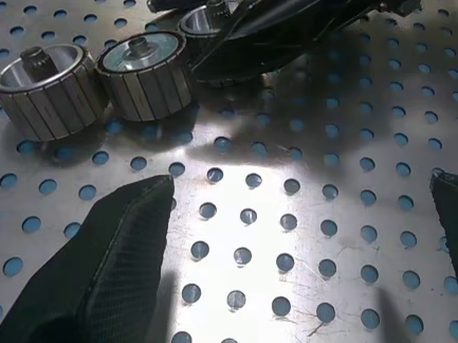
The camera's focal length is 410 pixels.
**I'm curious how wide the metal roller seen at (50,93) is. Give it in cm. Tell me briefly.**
The metal roller seen at (50,93) measures 3.5 cm across.

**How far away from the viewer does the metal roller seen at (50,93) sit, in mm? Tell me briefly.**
The distance from the camera to the metal roller seen at (50,93) is 142 mm.

